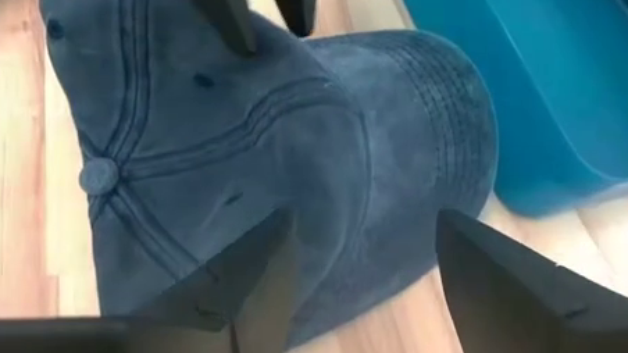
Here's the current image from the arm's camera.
Operator: Please report the distance between the lens and the cap at (303, 161). [centimetres] Roughly is fine.
Robot: 16
Operator: Seen from the camera, which is farther off, the spot at (430, 203) or the spot at (455, 249)?
Robot: spot at (430, 203)
Operator: Is the camera closer to the spot at (546, 289) than to the spot at (9, 257)? Reply YES or NO.
Robot: YES
Operator: Find the depth of the spot at (109, 47). [centimetres] Roughly is fine.
Robot: 20
Operator: The cap at (303, 161) from the spot at (546, 289), distance? [centimetres] Roughly is fine.
Robot: 11
